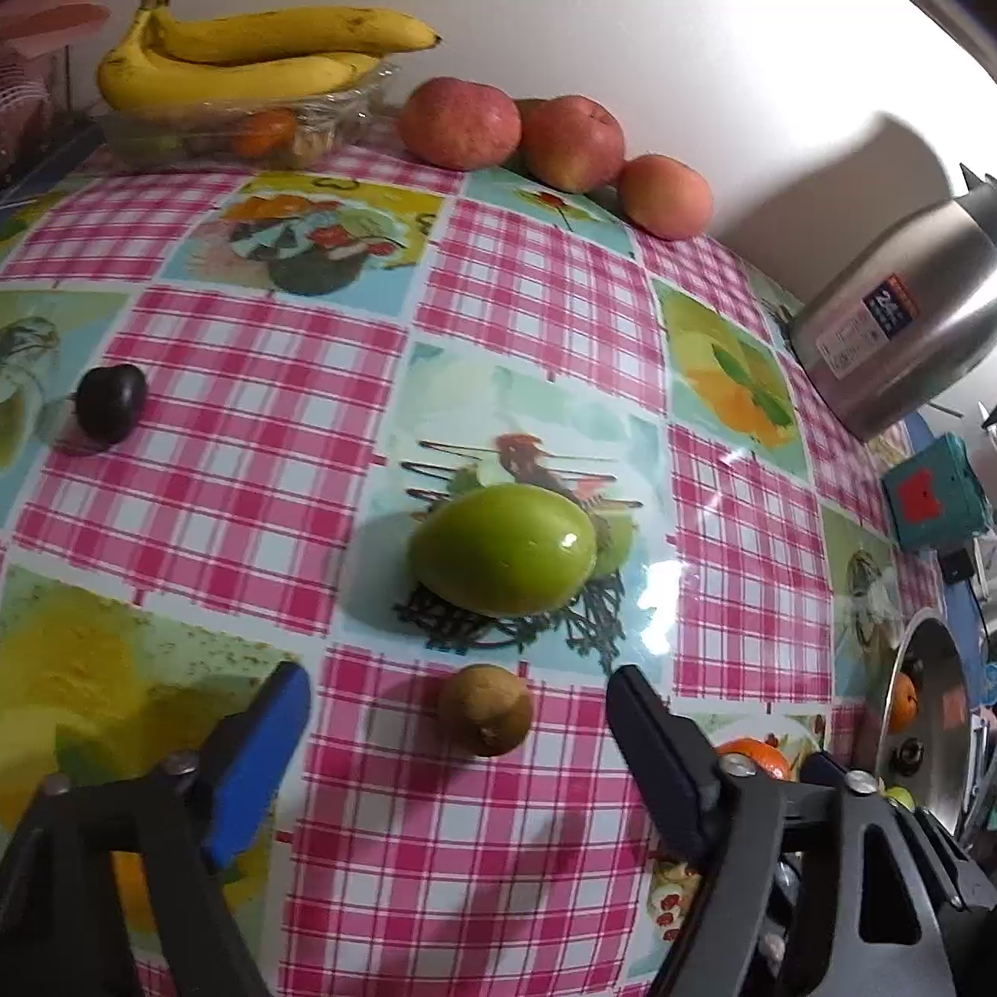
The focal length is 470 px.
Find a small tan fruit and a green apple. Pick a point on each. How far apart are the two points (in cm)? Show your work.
Small tan fruit: pixel (485, 708), depth ≈ 11.6 cm
Green apple: pixel (503, 548), depth ≈ 12.1 cm
Difference across the image ≈ 4.1 cm
Depth difference = 12.1 - 11.6 = 0.5 cm
Distance = sqrt(difference across the image^2 + depth difference^2) = sqrt(4.1^2 + 0.5^2) = 4.1 cm
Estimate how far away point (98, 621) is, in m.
0.113
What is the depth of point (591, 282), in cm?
21.6
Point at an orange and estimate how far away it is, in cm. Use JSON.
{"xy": [767, 752], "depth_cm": 12.4}
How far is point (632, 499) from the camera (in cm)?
17.7
